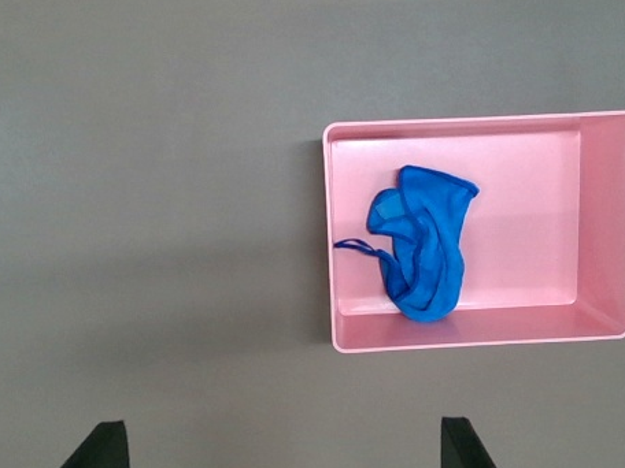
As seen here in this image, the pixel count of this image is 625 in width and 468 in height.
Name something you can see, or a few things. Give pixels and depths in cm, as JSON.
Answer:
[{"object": "bin", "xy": [605, 221], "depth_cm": 59.7}, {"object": "crumpled cloth", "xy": [426, 249], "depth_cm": 62.0}]

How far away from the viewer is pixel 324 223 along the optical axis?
645mm

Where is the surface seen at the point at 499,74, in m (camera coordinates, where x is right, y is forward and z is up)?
(0.220, 0.618, 0.187)

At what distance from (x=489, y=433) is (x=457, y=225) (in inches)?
11.10

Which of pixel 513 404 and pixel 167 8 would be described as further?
pixel 513 404

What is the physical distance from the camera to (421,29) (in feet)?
2.007

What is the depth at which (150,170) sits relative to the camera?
63.7 centimetres

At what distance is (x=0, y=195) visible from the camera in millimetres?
642

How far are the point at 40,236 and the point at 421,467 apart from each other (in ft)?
1.855

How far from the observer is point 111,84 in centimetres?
62.3

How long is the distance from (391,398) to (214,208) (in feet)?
1.076

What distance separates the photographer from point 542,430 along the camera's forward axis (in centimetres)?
68.1

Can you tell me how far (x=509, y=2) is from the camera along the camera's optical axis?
1.990 feet

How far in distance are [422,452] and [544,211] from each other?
34.6 cm

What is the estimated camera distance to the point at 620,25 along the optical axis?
0.609 meters

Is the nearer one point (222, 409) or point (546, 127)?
point (546, 127)

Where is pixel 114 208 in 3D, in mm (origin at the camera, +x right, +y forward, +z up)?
(-239, 643, 31)
